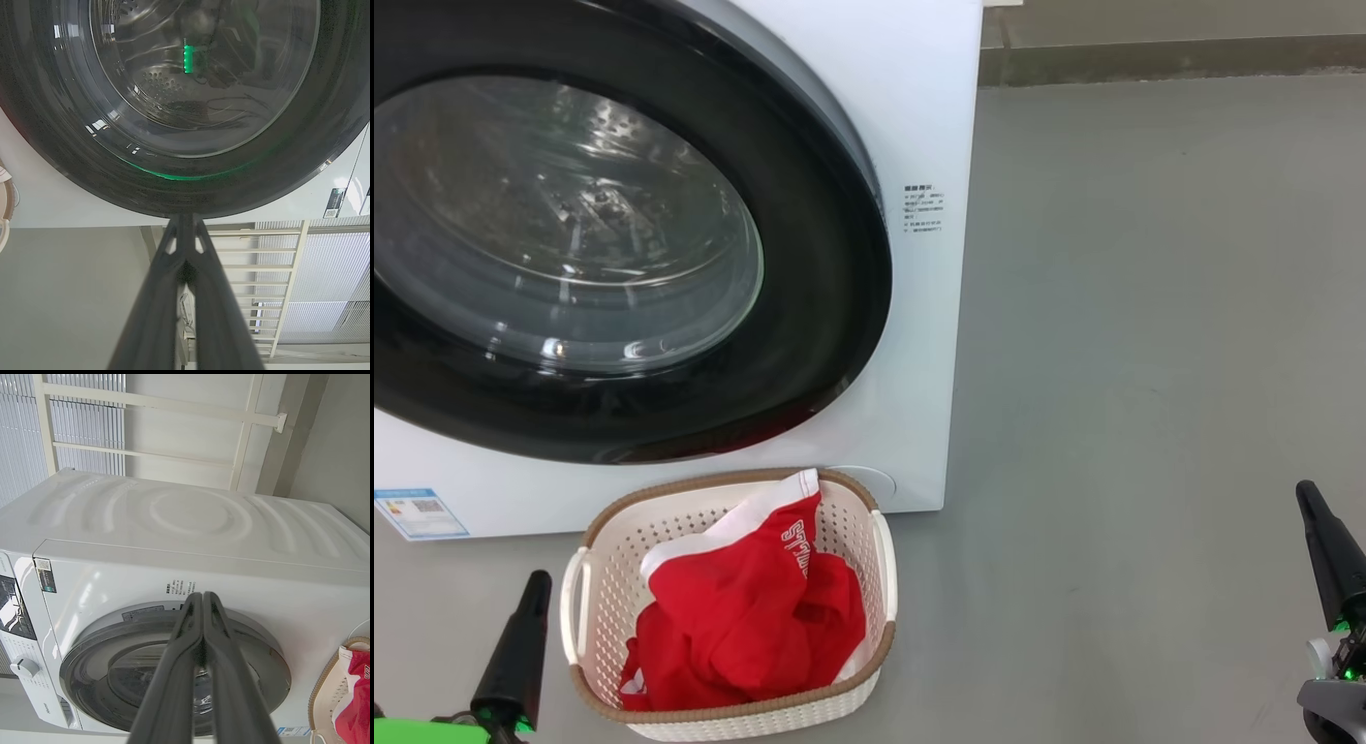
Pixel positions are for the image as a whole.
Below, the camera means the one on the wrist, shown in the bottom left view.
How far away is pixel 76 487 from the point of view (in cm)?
62.3

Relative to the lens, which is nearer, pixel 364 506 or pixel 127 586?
pixel 127 586

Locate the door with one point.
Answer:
(137,670)

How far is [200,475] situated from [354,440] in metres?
0.675

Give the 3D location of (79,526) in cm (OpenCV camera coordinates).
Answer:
(-19.5, -6.2, 47.6)

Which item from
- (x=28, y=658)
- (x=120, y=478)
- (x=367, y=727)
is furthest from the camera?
(x=120, y=478)

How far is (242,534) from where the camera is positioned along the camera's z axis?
521 millimetres

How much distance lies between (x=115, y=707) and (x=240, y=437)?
3.519 feet

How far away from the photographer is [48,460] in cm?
113.1

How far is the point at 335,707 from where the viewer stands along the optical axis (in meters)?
0.539

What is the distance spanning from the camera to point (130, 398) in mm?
1013

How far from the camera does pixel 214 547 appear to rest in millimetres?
464

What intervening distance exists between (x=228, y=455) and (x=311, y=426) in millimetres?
367

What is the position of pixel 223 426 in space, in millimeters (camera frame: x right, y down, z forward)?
(172, -584, 1100)

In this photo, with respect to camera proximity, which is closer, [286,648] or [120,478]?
[286,648]

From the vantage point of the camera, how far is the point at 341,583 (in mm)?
412

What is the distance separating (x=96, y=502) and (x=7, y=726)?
82.53 inches

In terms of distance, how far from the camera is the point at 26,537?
42.7 centimetres
